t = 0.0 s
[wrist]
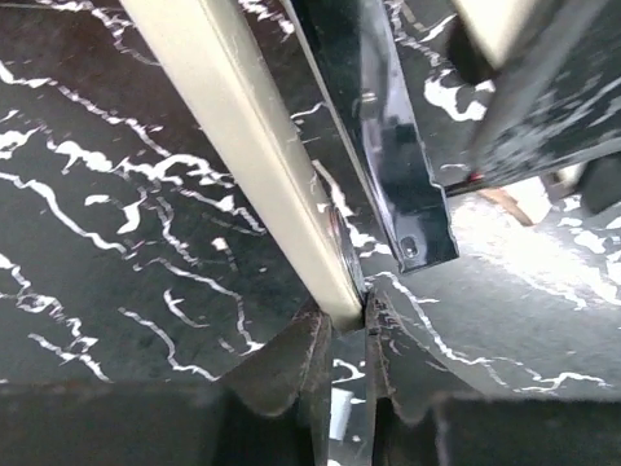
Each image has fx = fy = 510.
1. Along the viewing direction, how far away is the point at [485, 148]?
I'd say 3.6 inches.
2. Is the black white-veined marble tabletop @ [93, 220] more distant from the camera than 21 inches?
No
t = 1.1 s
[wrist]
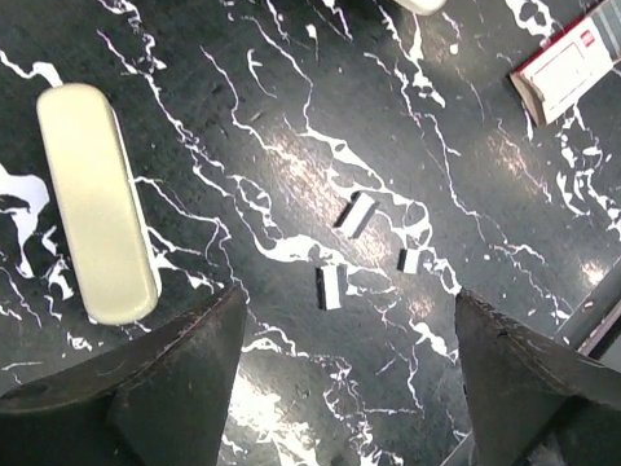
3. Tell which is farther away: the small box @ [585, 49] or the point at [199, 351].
The small box @ [585, 49].
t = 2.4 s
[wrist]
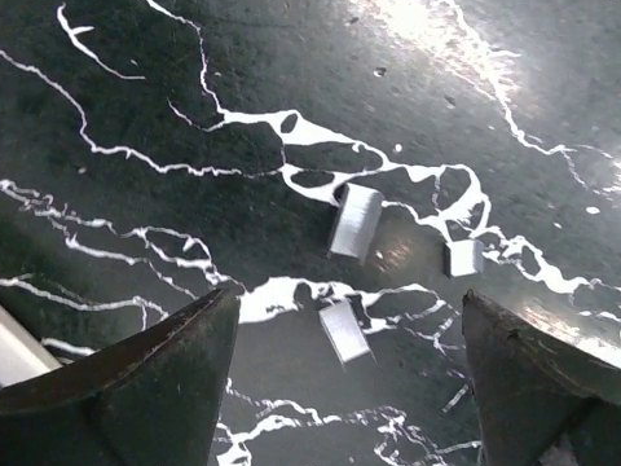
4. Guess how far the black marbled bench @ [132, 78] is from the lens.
Roughly 6.1 inches from the viewpoint.
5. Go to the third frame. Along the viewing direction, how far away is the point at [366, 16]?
About 6.1 inches from the camera.
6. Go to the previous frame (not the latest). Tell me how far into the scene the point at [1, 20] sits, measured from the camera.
Depth: 9.7 inches.
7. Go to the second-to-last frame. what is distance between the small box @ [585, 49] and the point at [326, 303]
Best guess: 9.3 inches.
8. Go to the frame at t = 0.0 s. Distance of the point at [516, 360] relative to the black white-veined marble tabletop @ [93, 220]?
Roughly 9.1 inches.
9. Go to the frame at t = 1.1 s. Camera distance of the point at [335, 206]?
Close to 11.6 inches.
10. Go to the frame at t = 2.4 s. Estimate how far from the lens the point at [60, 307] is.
That's 7.0 inches.
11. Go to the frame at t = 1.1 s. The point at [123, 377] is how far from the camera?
Roughly 3.3 inches from the viewpoint.
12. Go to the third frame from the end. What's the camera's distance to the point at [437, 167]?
10.2 inches from the camera.
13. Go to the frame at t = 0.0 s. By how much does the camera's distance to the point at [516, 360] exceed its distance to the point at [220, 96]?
6.5 inches farther.
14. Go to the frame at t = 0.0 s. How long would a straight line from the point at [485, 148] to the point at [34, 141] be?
Estimated: 10.0 inches.
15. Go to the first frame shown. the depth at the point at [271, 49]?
Roughly 10.4 inches.
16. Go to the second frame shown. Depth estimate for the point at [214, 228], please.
It's about 10.9 inches away.
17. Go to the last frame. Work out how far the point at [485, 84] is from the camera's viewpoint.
Roughly 6.5 inches from the viewpoint.
